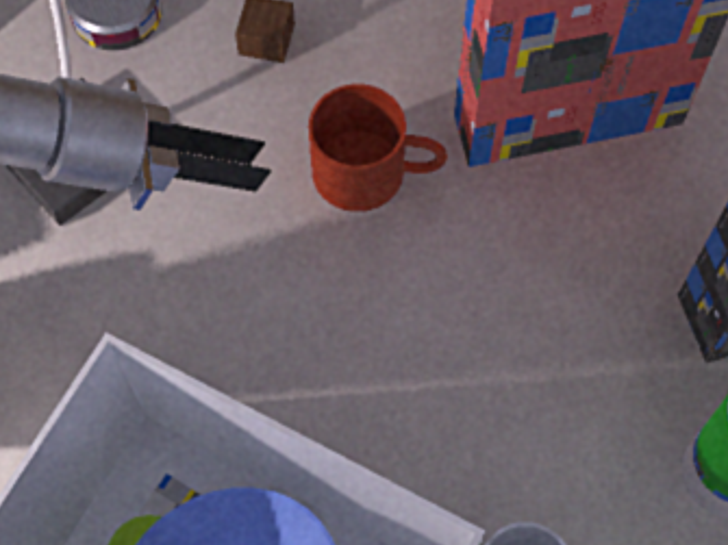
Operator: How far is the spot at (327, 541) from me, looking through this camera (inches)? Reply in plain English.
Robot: 35.6 inches.
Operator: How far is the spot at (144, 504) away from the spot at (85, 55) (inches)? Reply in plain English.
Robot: Approximately 17.3 inches.
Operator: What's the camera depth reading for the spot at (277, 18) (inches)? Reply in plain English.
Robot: Around 47.2 inches.
